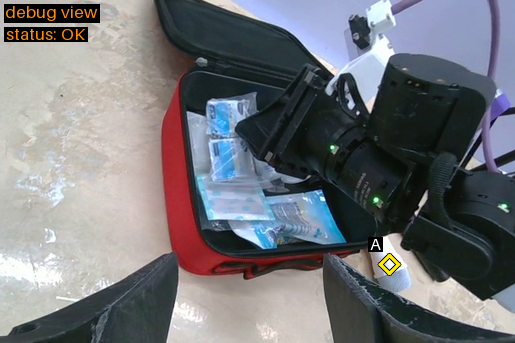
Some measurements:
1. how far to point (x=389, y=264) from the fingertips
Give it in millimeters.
roughly 383 millimetres
